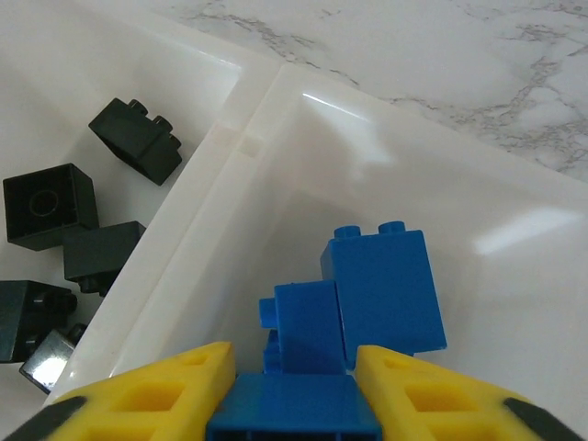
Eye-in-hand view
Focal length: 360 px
Q1. What's the camera's distance to point (144, 333), in centimeters?
A1. 9.6

Q2. what depth is point (538, 303) at
I need it in centimeters.
A2. 12.0

Q3. Quick one: point (414, 209) or point (406, 408), which is farther out from the camera?
A3. point (414, 209)

Q4. Report the depth value at point (25, 373). I need it in centimeters.
A4. 13.5

Q5. Which one is deeper in the image, point (534, 296) or point (268, 19)?
A5. point (268, 19)

Q6. What's the as-the-crow-flies distance from point (414, 209) to point (268, 19), in centimeters?
A6. 15.9

